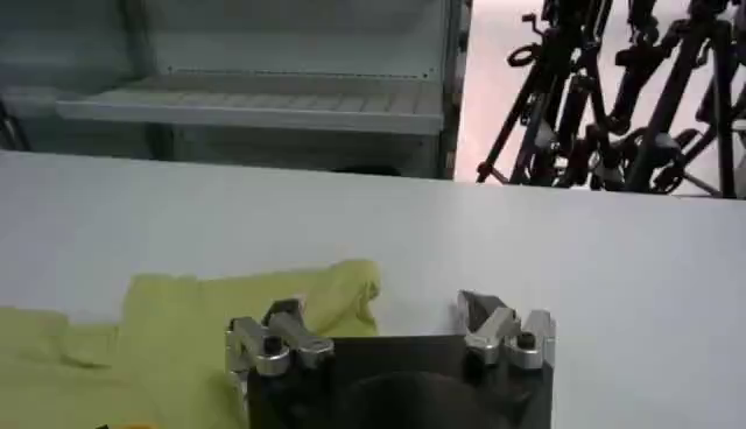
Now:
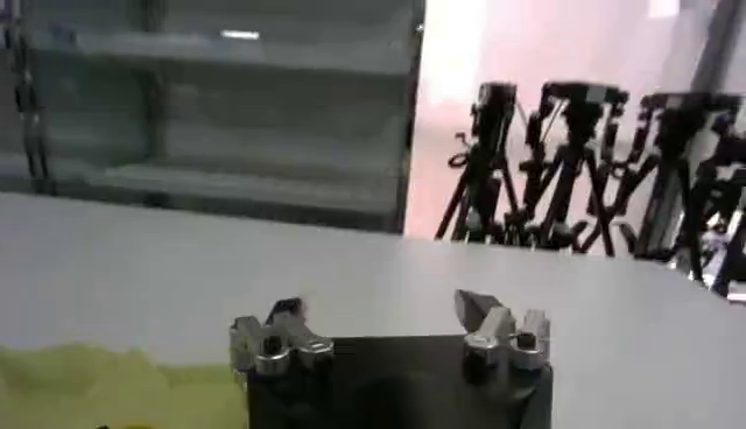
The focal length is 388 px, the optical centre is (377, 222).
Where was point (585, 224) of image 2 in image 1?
[694, 133]
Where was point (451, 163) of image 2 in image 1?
[512, 61]
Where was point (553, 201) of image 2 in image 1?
[659, 102]
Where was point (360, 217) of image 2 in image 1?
[397, 137]
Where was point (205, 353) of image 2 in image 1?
out of view
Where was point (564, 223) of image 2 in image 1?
[668, 133]
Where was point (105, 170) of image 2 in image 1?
[84, 99]
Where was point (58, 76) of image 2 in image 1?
out of view
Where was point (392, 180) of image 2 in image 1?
[435, 87]
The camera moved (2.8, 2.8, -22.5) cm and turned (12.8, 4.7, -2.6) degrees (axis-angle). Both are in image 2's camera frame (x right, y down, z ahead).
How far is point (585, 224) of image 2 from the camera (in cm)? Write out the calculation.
In image 1: (694, 133)
Lens distortion: small
Without the rotation = (694, 133) rotated by (-12.8, -4.7, 2.6) degrees = (640, 236)
Disparity in x = 640 - 585 = 55 px
Pixels from centre = 640 - 377 = 263 px
Depth = (focal length × move right - pixels from centre × move ahead) / disparity = (388 × 2.8 - 263 × (-22.5)) / 55 = (1086.4 - (-5917.5)) / 55 = 7003.9 / 55 = 127.3 cm
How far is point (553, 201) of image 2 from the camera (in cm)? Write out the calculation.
In image 1: (659, 102)
Lens distortion: small
Without the rotation = (659, 102) rotated by (-12.8, -4.7, 2.6) degrees = (607, 207)
Disparity in x = 607 - 553 = 54 px
Pixels from centre = 607 - 377 = 230 px
Depth = (focal length × move right - pixels from centre × move ahead) / disparity = (388 × 2.8 - 230 × (-22.5)) / 54 = (1086.4 - (-5175)) / 54 = 6261.4 / 54 = 116.0 cm
